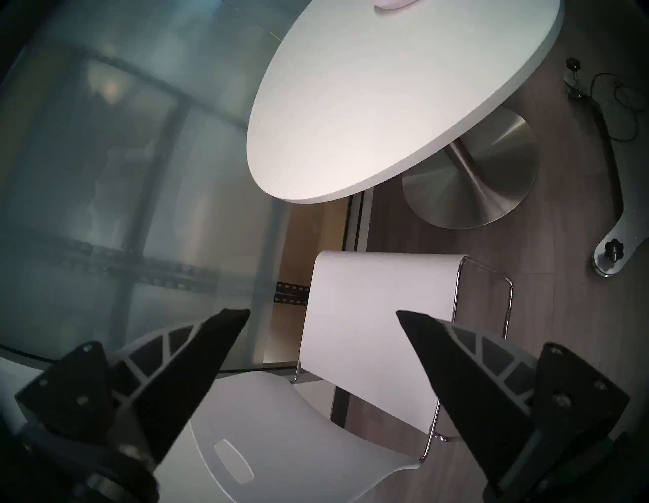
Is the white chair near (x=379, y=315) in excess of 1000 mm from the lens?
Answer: No
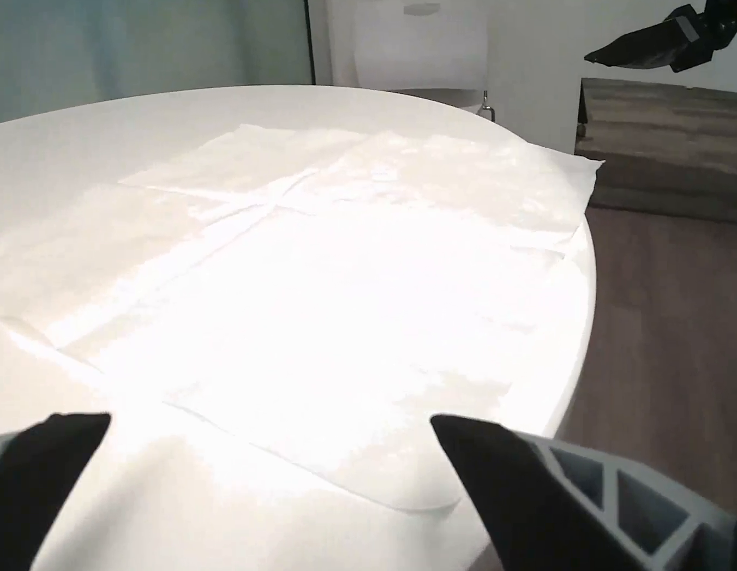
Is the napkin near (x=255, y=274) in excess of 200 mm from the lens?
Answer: Yes
